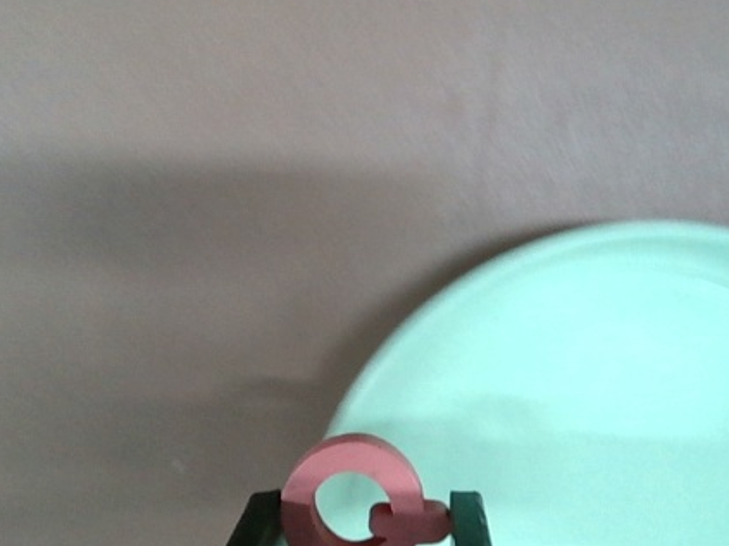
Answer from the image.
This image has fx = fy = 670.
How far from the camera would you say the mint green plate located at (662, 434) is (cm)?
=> Roughly 20.6 cm.
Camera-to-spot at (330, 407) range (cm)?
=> Roughly 21.2 cm.
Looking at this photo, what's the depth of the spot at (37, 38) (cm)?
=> Roughly 20.1 cm.
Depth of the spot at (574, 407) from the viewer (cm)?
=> Roughly 20.6 cm.
